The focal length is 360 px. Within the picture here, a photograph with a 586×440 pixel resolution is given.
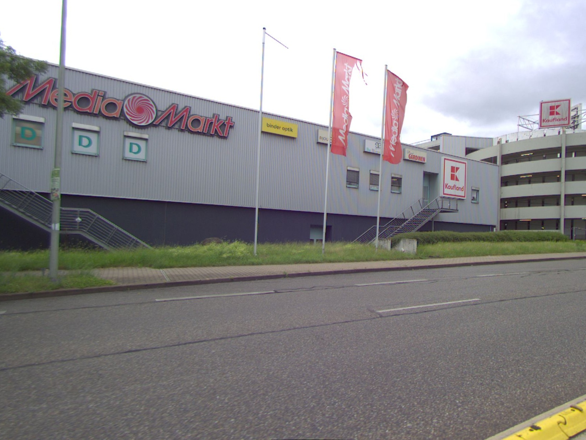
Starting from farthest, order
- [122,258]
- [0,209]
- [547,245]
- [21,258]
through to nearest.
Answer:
[547,245] → [0,209] → [122,258] → [21,258]

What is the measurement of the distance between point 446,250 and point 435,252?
593 mm

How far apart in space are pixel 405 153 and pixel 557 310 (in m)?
29.7

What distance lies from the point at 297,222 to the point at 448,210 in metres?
18.7

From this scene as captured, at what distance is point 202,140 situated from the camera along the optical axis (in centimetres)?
2515

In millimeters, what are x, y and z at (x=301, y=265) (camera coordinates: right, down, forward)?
(359, 1710, 14027)

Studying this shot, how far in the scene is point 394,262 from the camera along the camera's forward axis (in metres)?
15.6

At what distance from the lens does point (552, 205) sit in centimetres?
4335

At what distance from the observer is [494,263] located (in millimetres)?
16126

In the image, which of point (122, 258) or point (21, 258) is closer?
point (21, 258)

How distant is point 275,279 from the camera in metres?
11.4

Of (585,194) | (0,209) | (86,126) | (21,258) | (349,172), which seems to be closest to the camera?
(21,258)

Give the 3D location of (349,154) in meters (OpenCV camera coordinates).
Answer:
(4.97, -5.45, 31.35)

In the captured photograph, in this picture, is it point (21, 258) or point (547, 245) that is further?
point (547, 245)

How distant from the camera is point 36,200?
18677 mm

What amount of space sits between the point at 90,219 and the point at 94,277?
1336 cm

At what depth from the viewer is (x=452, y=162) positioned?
37.9m

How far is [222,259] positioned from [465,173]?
33988 mm

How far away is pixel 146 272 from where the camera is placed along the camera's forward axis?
459 inches

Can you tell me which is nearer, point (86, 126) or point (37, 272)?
point (37, 272)

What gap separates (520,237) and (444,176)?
978 cm

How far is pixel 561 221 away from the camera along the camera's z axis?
4670 centimetres

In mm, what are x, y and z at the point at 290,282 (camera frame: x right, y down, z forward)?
(-50, 1753, 10493)
